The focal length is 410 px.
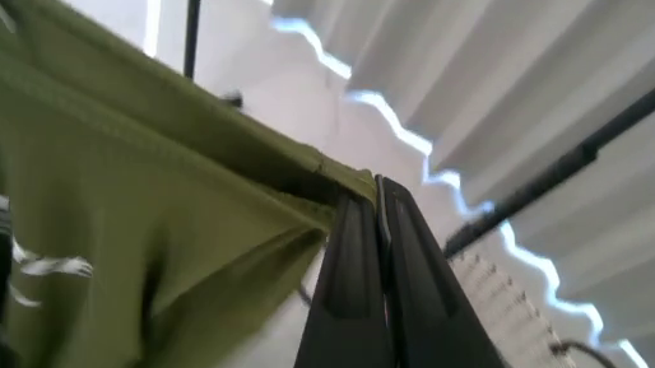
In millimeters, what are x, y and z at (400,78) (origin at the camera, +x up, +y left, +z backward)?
(359, -250, -1418)

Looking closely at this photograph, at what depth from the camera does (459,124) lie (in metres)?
1.321

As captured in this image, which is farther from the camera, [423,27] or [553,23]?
[423,27]

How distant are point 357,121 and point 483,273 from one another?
82.6 centimetres

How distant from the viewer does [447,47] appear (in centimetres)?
123.8

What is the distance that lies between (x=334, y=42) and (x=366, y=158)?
46.0cm

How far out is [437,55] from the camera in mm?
1275

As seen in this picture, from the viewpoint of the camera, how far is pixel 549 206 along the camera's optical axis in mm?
1239

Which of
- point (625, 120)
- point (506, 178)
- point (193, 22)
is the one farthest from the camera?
point (506, 178)

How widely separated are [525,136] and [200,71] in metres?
1.010

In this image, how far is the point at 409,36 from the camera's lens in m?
1.318

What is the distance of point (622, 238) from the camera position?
1.143 m

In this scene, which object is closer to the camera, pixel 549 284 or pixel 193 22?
pixel 193 22

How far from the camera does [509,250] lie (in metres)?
1.373

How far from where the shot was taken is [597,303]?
128.2 cm

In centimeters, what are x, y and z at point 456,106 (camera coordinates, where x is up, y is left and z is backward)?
(24.8, -41.4, -132.1)

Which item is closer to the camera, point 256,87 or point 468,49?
point 468,49

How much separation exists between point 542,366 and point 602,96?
0.670 m

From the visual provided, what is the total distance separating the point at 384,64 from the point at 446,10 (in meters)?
0.276

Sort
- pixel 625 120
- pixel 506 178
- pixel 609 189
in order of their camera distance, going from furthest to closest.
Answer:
pixel 506 178 → pixel 609 189 → pixel 625 120

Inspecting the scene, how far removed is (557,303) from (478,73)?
0.793 m

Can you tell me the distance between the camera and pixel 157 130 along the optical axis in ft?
0.480

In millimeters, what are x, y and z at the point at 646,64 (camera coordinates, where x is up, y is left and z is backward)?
(267, -710, -900)
